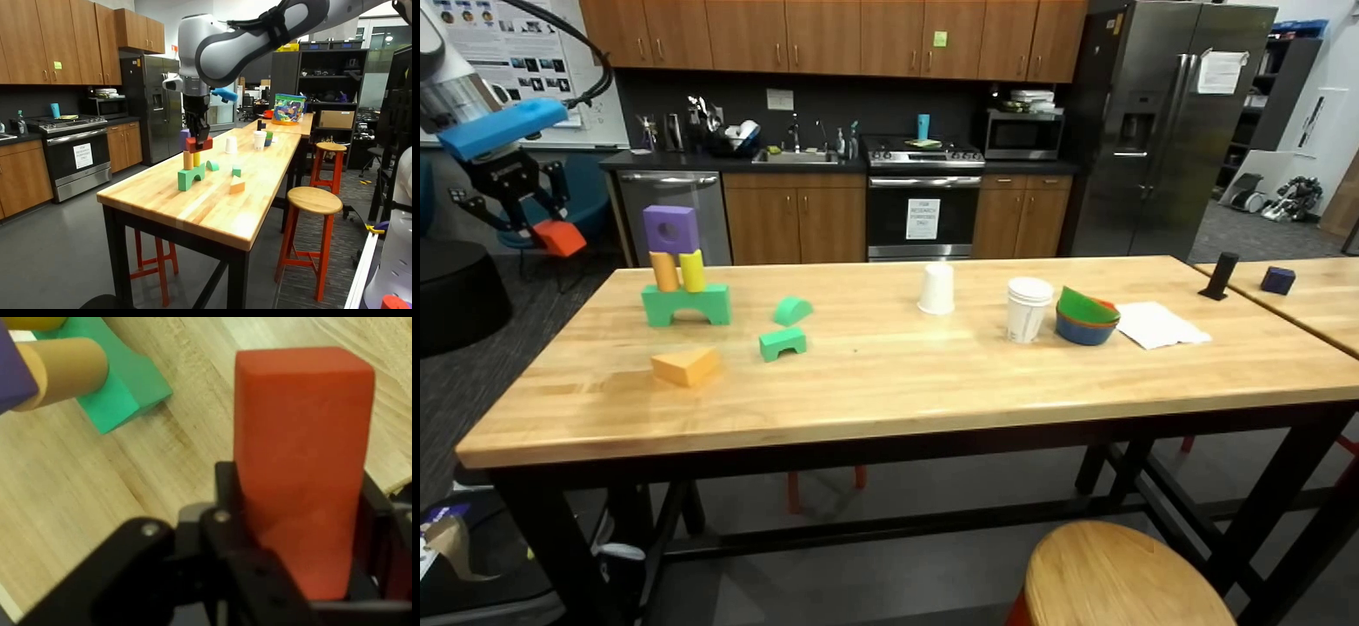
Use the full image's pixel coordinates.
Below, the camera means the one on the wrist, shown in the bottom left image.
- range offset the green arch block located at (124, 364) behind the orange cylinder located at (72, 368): 2.5 inches.
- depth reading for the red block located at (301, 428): 5.3 inches.
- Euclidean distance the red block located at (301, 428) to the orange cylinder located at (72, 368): 7.1 inches.
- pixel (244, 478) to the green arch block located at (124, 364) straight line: 8.7 inches.
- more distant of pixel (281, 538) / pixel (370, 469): Pixel (370, 469).
